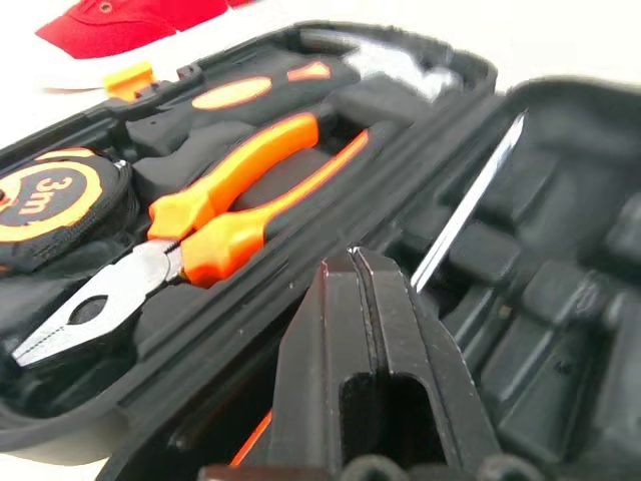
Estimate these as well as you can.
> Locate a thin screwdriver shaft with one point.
(466, 203)
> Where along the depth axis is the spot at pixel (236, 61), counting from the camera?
220 millimeters.
